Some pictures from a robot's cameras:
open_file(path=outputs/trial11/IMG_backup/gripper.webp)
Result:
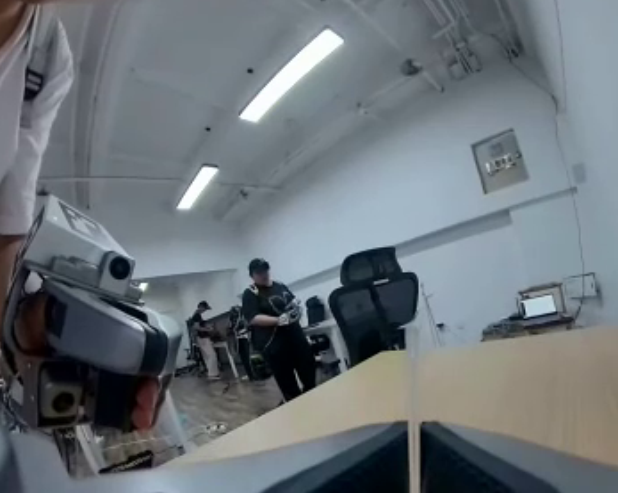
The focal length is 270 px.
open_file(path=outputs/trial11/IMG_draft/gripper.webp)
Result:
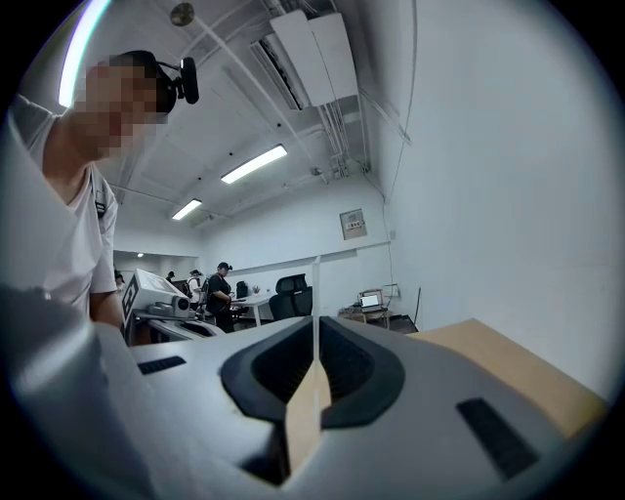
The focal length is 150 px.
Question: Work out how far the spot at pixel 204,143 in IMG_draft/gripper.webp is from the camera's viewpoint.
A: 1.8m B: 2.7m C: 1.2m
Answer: A

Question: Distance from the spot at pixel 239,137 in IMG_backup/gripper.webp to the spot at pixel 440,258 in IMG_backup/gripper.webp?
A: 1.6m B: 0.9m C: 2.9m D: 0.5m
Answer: C

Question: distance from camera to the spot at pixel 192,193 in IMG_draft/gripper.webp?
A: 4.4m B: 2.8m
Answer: B

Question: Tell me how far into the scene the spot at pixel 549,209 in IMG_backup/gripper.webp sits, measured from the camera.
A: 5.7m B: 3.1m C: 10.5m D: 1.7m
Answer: D

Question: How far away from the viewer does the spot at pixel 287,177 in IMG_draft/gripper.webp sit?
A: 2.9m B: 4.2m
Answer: A

